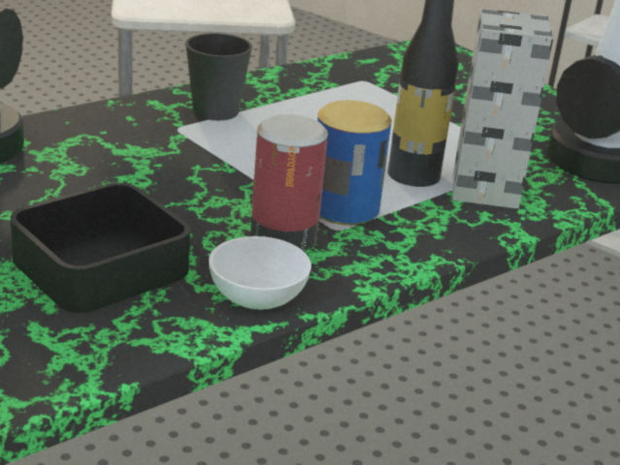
In this image, the depth of the tray @ (97, 238) is roughly one hundred three centimetres.
The cup @ (217, 74) and the tray @ (97, 238) are thirty-one centimetres apart.
Weighing the can @ (354, 161) against the cup @ (217, 74) for camera distance, the nearer is the can.
Out of the spot at pixel (203, 54) and the spot at pixel (263, 281), closest to the camera is the spot at pixel (263, 281).
From the lens, the bowl @ (259, 271) is about ninety-nine centimetres away.
